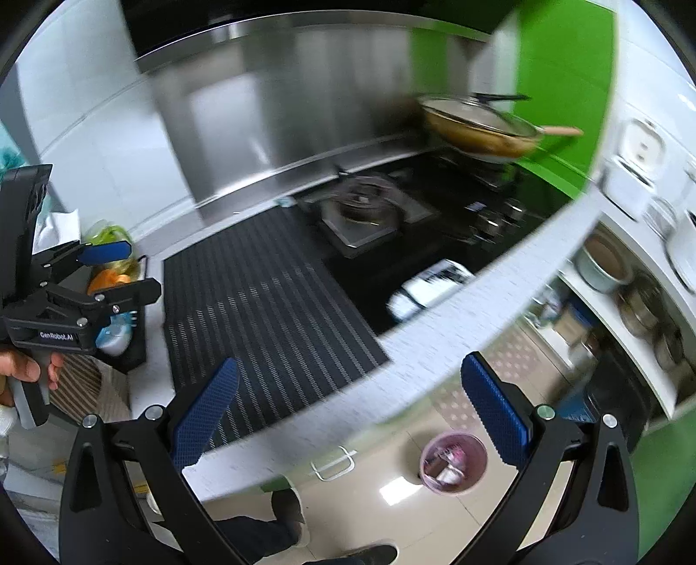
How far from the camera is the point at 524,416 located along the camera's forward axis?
0.061 metres

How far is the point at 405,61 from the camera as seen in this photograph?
513 millimetres

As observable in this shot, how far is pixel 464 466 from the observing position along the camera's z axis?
699 mm

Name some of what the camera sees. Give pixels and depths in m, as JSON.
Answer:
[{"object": "pink bin", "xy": [452, 460], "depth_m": 0.724}, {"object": "white packet", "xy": [429, 285], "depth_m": 0.395}]

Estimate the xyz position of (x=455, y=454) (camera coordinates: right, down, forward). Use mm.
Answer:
(376, 605, 737)

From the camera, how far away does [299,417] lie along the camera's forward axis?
0.956 feet

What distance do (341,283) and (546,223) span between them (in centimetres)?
49.3

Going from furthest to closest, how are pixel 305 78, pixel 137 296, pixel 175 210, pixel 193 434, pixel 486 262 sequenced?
pixel 175 210
pixel 305 78
pixel 486 262
pixel 137 296
pixel 193 434

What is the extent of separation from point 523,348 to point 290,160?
127.8 centimetres

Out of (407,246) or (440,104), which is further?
(440,104)

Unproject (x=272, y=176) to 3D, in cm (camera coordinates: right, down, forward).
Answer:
(-17.4, -24.6, 57.8)

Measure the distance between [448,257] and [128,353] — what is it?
1.942 ft

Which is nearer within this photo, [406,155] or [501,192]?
[501,192]

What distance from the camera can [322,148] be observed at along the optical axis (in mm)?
601

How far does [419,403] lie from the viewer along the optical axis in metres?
0.310

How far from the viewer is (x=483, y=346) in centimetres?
33.1

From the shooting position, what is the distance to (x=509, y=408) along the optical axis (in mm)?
68

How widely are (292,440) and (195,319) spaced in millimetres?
258
